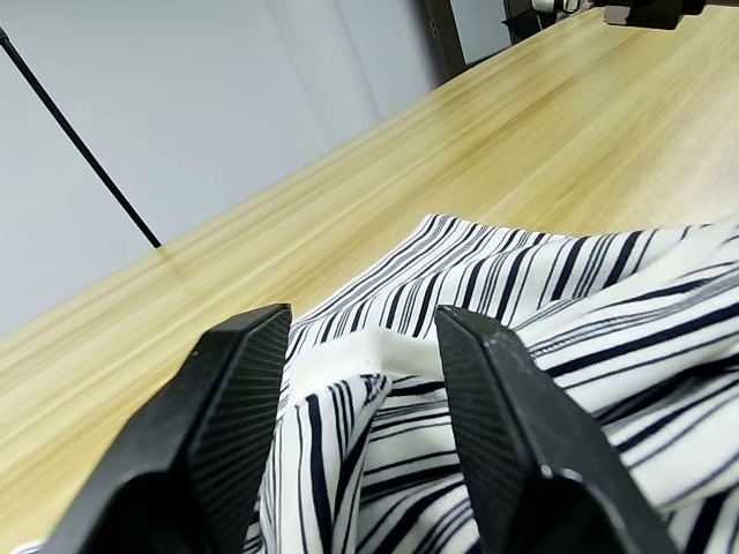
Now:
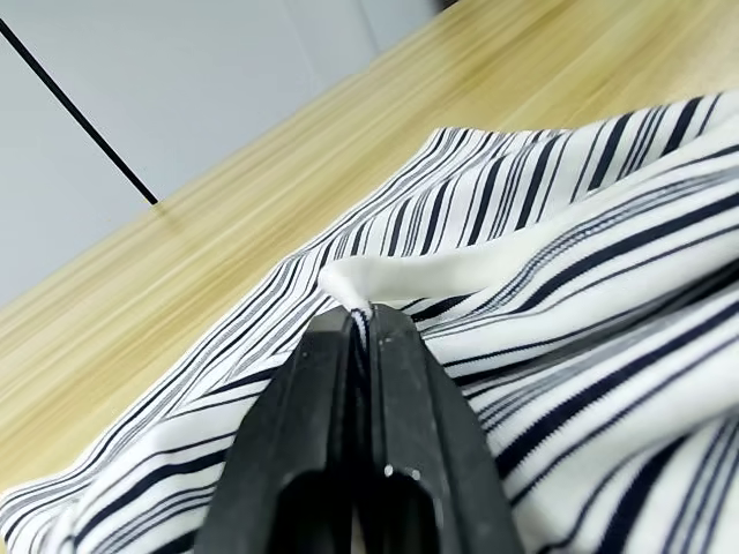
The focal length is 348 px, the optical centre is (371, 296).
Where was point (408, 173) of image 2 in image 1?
[402, 252]
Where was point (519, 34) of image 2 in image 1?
[503, 123]
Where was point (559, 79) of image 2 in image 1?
[536, 176]
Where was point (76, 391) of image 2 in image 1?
[83, 440]
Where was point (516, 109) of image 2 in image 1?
[499, 200]
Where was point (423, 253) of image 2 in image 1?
[418, 335]
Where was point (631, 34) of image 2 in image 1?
[597, 140]
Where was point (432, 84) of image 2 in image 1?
[427, 162]
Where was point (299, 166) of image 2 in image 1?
[304, 227]
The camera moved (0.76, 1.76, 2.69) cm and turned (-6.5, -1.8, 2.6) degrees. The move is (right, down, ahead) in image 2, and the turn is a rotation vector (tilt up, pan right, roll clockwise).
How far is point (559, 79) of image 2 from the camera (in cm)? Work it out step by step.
Match in image 1: (536, 176)
Lens distortion: small
With the camera's turn undone = (536, 176) rotated by (6.5, 1.8, -2.6) degrees = (551, 119)
Shift in y = 119 − 79 = 40 px
Pixels from centre = 119 − 296 = -177 px
Depth = (focal length × move down − pixels from centre × move ahead) / shift = (348 × 1.76 − (-177) × 2.69) / 40 = (612.48 − (-476.13)) / 40 = 1088.61 / 40 = 27.2 cm
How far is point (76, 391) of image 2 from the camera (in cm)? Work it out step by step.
Match in image 1: (83, 440)
Lens distortion: small
With the camera's turn undone = (83, 440) rotated by (6.5, 1.8, -2.6) degrees = (117, 404)
Shift in x = 117 − 76 = 41 px
Pixels from centre = 117 − 371 = -254 px
Depth = (focal length × move right − pixels from centre × move ahead) / shift = (348 × 0.76 − (-254) × 2.69) / 41 = (264.48 − (-683.26)) / 41 = 947.74 / 41 = 23.1 cm
